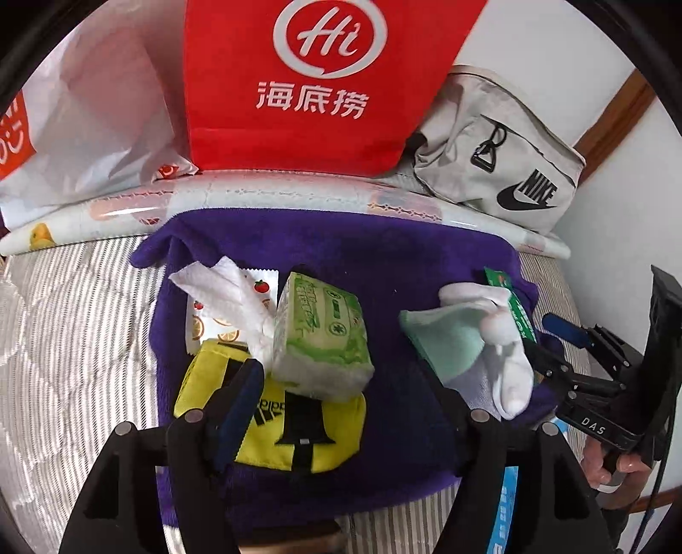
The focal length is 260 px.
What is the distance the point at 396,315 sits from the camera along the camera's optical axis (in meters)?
0.21

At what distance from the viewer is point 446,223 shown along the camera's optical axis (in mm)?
240

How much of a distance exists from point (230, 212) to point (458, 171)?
9.73 inches

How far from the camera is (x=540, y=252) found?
1.090 ft

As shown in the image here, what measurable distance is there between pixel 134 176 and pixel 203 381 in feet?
0.61

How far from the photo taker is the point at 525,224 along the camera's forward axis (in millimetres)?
303

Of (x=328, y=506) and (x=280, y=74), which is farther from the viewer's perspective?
(x=280, y=74)

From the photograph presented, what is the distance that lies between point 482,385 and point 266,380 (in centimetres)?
17.0

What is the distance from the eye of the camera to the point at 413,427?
0.17m

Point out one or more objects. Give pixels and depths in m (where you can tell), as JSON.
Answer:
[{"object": "white plastic bag", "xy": [93, 127]}, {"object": "fruit-print sachet", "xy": [204, 323], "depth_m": 0.150}, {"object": "green tissue pack", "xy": [320, 336], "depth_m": 0.131}, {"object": "mint cloth", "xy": [448, 341], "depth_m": 0.188}, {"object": "blue-printed packet", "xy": [507, 502]}, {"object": "red paper bag", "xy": [315, 85], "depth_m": 0.165}]

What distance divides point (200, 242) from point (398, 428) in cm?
19.4

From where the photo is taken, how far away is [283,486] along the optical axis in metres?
0.11

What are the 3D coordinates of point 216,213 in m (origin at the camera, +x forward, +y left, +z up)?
(0.167, 0.086, 0.059)

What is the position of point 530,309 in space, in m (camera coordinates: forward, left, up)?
(0.233, -0.215, -0.015)

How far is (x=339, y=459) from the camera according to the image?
12.6 centimetres

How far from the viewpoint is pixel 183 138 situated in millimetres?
194

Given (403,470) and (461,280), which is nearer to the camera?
(403,470)

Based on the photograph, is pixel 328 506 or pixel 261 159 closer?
pixel 328 506
